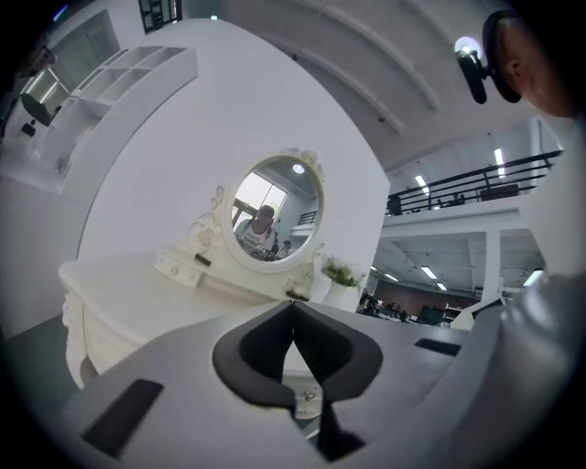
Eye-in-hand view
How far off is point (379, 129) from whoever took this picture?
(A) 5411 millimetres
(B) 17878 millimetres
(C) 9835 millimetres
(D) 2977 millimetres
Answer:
D
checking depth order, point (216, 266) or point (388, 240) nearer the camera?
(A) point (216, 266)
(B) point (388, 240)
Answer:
A
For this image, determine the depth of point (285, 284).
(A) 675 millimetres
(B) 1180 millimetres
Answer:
A
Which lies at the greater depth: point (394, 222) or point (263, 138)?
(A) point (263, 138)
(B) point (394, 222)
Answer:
B
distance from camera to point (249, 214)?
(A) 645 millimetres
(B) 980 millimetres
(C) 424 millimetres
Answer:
A
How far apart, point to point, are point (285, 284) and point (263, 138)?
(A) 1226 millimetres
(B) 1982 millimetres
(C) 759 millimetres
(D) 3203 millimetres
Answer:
C
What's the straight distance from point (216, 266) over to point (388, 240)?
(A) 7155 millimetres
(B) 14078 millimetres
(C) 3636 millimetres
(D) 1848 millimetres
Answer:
C
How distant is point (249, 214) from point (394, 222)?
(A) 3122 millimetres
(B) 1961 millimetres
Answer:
A
